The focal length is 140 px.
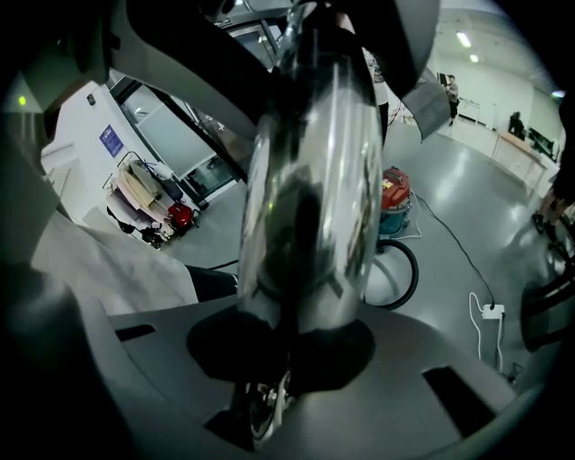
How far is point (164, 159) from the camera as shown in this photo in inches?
70.16

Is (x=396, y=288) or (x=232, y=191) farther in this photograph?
(x=232, y=191)

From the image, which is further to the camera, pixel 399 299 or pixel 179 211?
pixel 179 211

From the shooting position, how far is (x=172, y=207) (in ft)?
5.989

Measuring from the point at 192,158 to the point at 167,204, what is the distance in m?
0.912

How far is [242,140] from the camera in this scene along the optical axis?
7.159ft

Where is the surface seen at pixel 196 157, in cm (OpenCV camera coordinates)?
(-155.0, -119.6, 203.3)

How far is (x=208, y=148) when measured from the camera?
204.6cm

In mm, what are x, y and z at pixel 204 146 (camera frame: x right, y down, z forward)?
(-1379, -1362, 1986)

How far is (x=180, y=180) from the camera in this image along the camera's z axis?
211.5 cm

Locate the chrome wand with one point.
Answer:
(309, 180)

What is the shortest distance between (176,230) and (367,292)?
2683 millimetres

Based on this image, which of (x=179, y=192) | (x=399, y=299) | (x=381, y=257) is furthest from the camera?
(x=179, y=192)

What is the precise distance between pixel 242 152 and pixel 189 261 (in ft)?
6.723

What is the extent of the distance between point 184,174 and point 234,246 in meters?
1.866

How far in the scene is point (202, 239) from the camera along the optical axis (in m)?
1.765

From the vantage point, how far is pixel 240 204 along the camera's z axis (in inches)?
77.09

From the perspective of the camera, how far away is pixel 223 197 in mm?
2358
